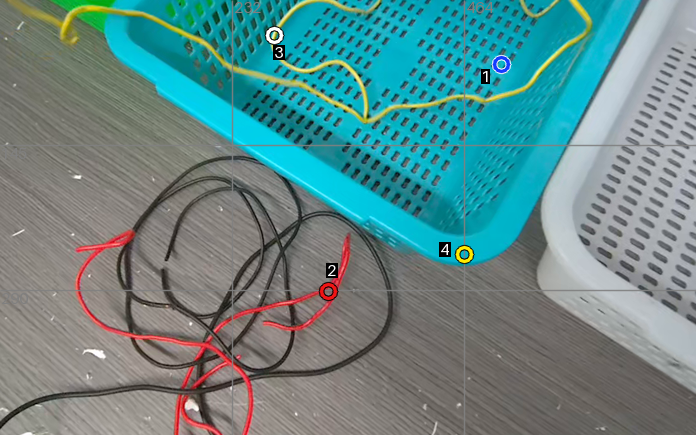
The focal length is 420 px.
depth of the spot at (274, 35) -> 36.0 cm
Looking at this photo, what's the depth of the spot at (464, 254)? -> 19.5 cm
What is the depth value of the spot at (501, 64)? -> 37.1 cm
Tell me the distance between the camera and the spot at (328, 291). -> 29.4 cm
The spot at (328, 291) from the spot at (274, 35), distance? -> 20.9 cm
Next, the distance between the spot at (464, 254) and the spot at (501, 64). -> 23.4 cm
